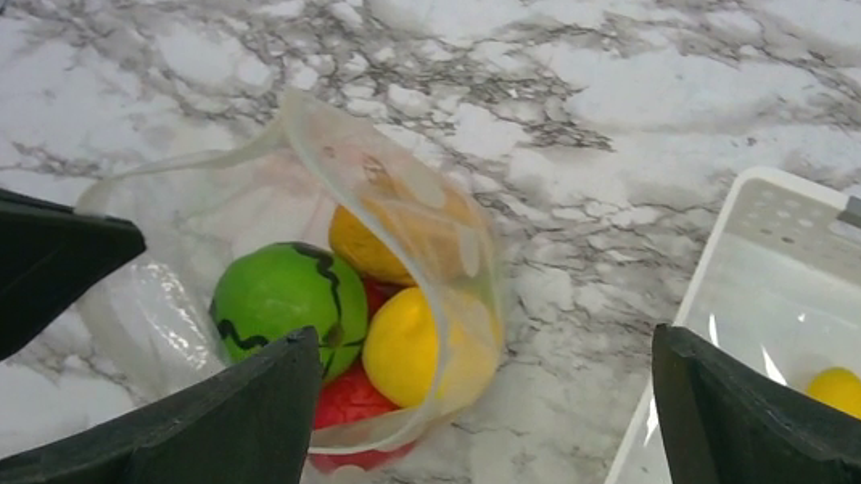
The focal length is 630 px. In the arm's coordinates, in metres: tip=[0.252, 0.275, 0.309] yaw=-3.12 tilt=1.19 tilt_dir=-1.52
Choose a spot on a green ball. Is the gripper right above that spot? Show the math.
Green ball: pixel (285, 288)
Going straight down, the gripper lands at: (539, 427)
Error right in the image ≈ -0.117 m
Error up in the image ≈ 0.058 m
Image right, in the arm's axes = (cos(yaw), sin(yaw)) = (cos(-3.12), sin(-3.12)) = (-1.000, -0.022)
Image up, in the arm's axes = (-sin(yaw), cos(yaw)) = (0.022, -1.000)
Move = error right * image right + error up * image up = -0.117 * (-1.000, -0.022) + 0.058 * (0.022, -1.000) = (0.118, -0.055) m
Target = tip + move = (0.252, 0.275) + (0.118, -0.055) = (0.370, 0.220) m
Length of the move = sqrt(0.118^2 + (-0.055)^2) = 0.130 m
Lined up (within 0.02 m)? 0.130 >= 0.02, so no
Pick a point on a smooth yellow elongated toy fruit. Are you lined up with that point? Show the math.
Smooth yellow elongated toy fruit: pixel (836, 386)
Going straight down, the gripper lands at: (539, 427)
Error right in the image ≈ 0.182 m
Error up in the image ≈ 0.017 m
Image right, in the arm's axes = (cos(yaw), sin(yaw)) = (cos(-3.12), sin(-3.12)) = (-1.000, -0.022)
Image up, in the arm's axes = (-sin(yaw), cos(yaw)) = (0.022, -1.000)
Move = error right * image right + error up * image up = 0.182 * (-1.000, -0.022) + 0.017 * (0.022, -1.000) = (-0.182, -0.021) m
Target = tip + move = (0.252, 0.275) + (-0.182, -0.021) = (0.070, 0.254) m
Length of the move = sqrt((-0.182)^2 + (-0.021)^2) = 0.183 m
Lined up (within 0.02 m)? 0.183 >= 0.02, so no
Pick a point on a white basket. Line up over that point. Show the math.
White basket: pixel (815, 280)
Going straight down, the gripper lands at: (539, 427)
Error right in the image ≈ 0.195 m
Error up in the image ≈ 0.095 m
Image right, in the arm's axes = (cos(yaw), sin(yaw)) = (cos(-3.12), sin(-3.12)) = (-1.000, -0.022)
Image up, in the arm's axes = (-sin(yaw), cos(yaw)) = (0.022, -1.000)
Move = error right * image right + error up * image up = 0.195 * (-1.000, -0.022) + 0.095 * (0.022, -1.000) = (-0.193, -0.099) m
Target = tip + move = (0.252, 0.275) + (-0.193, -0.099) = (0.059, 0.176) m
Length of the move = sqrt((-0.193)^2 + (-0.099)^2) = 0.217 m
Lined up before the move (within 0.02 m)? 0.217 >= 0.02, so no
